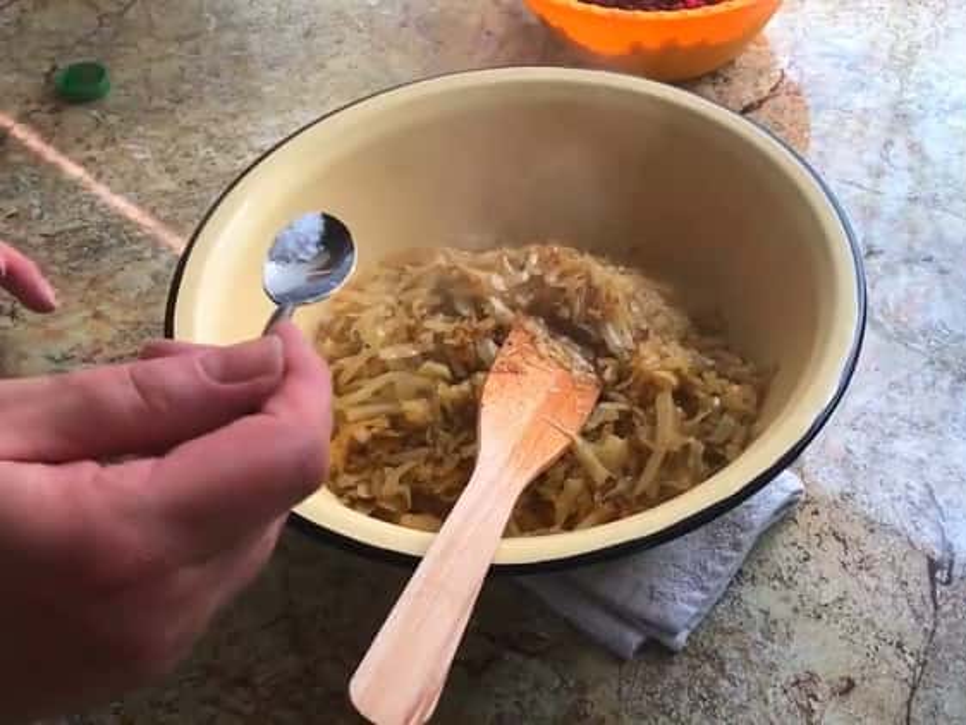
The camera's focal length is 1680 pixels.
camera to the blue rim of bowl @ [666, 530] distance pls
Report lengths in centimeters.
61 cm
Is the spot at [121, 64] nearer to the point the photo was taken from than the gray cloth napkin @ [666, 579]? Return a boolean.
false
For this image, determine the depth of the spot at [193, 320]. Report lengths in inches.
27 in
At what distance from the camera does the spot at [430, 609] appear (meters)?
0.59 m
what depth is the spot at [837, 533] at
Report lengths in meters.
0.73 m
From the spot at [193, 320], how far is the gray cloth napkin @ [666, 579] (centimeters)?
22 cm
